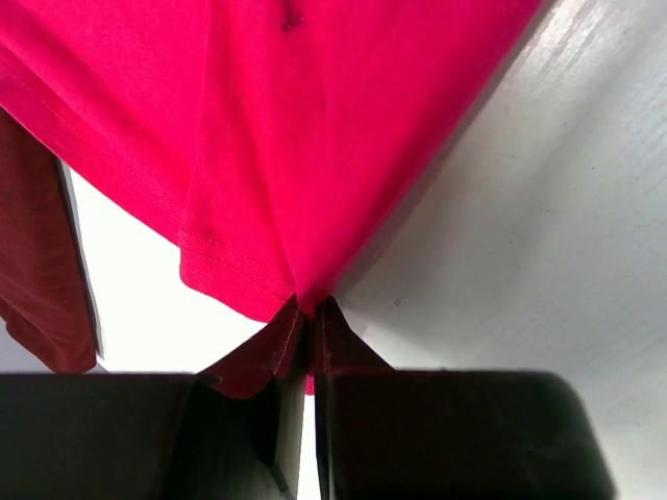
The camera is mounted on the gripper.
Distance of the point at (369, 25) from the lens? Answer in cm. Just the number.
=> 9.4
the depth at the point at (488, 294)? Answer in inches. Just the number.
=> 4.5
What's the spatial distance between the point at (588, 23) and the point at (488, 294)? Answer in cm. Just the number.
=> 6.8
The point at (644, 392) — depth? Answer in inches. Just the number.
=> 4.1
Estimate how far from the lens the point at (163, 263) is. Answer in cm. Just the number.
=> 21.2
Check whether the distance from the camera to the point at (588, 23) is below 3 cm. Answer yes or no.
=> no
